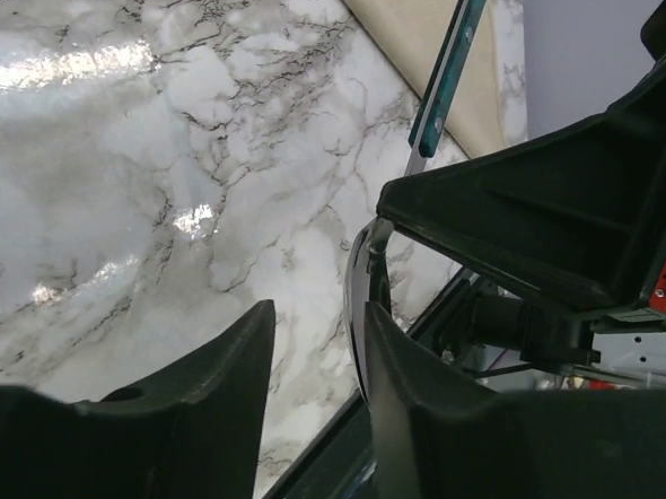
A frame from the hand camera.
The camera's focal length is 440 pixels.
In the real scene, the spot at pixel column 375, row 403 and the spot at pixel column 262, row 444 are separated by 8.5in, point to point.
The range from the camera to the spot at pixel column 262, row 444 is 11.4in.
Of the two, the spot at pixel column 453, row 20 and the spot at pixel column 338, row 292, the farther is the spot at pixel column 338, row 292.
From the viewpoint, the spot at pixel column 464, row 234 is farther than the spot at pixel column 375, row 403 by approximately 1.9in.
From the lens, the spot at pixel column 18, row 12 is about 6.6in away.
The z-distance from the camera to the spot at pixel column 410, row 54 is 15.1in.
